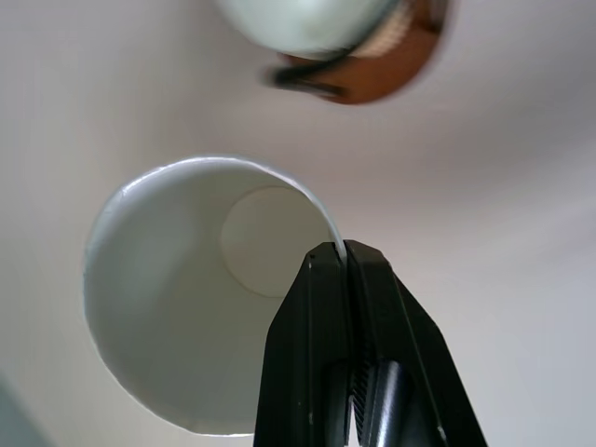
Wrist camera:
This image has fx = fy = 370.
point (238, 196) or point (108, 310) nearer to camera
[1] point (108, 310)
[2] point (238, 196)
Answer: 1
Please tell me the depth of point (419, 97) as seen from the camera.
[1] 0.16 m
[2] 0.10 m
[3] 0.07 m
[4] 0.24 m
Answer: 4
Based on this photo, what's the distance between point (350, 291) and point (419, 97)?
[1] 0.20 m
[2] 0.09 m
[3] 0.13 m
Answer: 1
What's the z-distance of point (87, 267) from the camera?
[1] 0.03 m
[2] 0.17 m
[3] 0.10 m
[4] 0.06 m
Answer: 3
